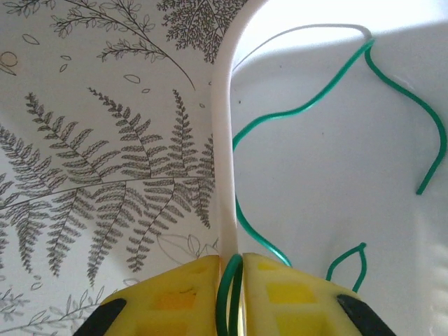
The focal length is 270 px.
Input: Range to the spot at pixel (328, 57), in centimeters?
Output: 16.2
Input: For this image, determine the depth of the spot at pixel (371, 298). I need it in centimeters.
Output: 17.1
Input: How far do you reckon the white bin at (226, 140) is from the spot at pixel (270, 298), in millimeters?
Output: 48
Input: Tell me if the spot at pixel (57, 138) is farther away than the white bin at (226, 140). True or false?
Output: True
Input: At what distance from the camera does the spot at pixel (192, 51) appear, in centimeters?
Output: 15.1
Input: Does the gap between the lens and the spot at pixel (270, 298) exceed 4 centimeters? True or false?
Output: True
